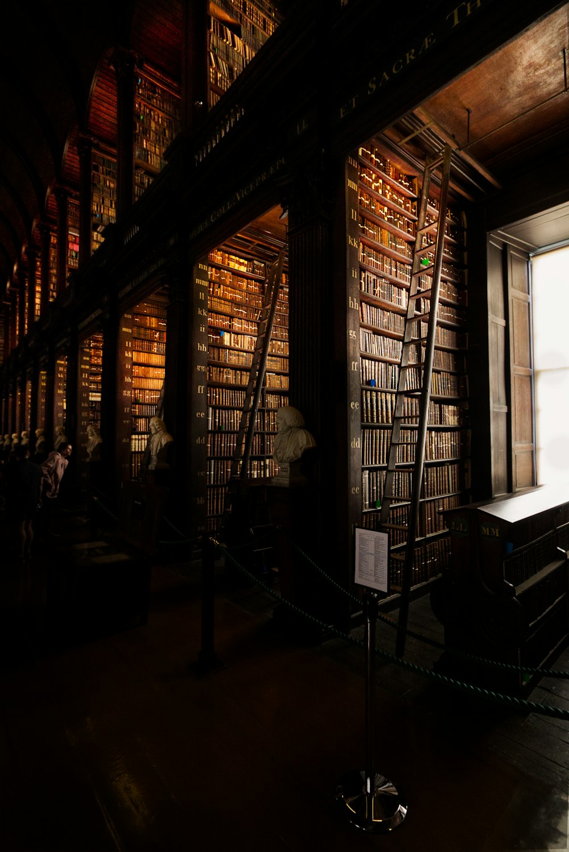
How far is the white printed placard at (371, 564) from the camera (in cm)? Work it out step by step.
Edges: (373, 530), (371, 589)
Physical size: about 24.7 cm
Size in pixels = sqrt((373 - 371)^2 + (589 - 530)^2) = 59 px
Focal length: about 430 px
Distance = focal length * physical size / size in pixels = 430 * 24.7 / 59 = 180.0 cm
